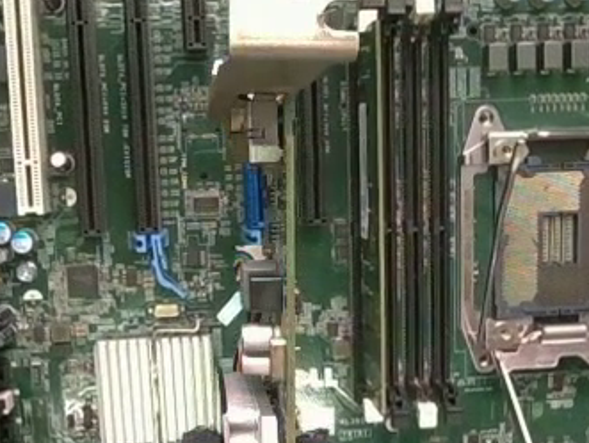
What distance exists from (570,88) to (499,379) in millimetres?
116

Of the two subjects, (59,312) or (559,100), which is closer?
(59,312)

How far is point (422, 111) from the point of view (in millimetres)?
266

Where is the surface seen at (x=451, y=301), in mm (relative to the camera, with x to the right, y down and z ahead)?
(59, 31, 277)

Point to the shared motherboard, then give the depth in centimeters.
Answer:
(185, 161), 25.8 centimeters

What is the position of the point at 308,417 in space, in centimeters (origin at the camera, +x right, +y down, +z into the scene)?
(0.5, 7.7, 27.4)

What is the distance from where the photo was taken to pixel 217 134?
10.20 inches

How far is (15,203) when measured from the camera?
24.5 cm

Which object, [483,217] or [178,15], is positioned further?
[483,217]

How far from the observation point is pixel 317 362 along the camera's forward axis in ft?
0.894

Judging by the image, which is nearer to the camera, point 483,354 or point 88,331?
point 88,331

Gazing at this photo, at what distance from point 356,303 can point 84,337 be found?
104 millimetres

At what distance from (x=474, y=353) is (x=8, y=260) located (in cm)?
18.1

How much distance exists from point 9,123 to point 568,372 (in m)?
0.237

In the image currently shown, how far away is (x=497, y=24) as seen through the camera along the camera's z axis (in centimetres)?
27.2

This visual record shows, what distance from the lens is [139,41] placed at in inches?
9.70

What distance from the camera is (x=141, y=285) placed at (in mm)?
259

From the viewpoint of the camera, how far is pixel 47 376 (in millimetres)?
257
